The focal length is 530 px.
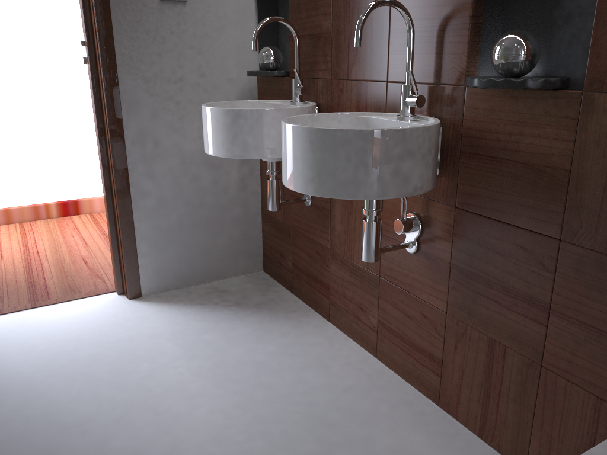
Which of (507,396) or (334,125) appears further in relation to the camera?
(334,125)

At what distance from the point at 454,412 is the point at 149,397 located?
3.10 feet

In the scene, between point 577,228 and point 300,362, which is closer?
point 577,228

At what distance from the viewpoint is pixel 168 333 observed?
6.75 feet

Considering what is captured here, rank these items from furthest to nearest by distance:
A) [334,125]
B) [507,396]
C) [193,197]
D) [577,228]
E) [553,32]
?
[193,197], [334,125], [507,396], [553,32], [577,228]

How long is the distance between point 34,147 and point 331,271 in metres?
2.41

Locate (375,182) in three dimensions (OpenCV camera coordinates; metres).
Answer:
(0.17, -0.11, 1.23)

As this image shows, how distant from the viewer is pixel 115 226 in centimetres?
231

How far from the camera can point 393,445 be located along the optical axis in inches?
57.2

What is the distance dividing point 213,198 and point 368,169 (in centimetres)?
133

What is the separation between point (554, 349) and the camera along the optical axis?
1.21 m

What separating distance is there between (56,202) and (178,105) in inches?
70.0

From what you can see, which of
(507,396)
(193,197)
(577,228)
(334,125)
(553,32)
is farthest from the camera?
(193,197)

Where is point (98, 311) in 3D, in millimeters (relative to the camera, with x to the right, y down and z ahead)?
(-876, 360, 2242)

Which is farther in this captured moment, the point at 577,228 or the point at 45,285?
the point at 45,285

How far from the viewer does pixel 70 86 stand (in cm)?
343

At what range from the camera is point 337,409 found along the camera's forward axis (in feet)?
5.26

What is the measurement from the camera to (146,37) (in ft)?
6.90

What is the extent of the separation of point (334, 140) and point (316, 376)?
2.96 ft

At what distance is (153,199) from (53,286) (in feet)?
2.27

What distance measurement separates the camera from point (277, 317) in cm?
218

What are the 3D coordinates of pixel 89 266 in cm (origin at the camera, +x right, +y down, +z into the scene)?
(-111, 20, 273)

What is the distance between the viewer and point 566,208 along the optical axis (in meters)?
1.13
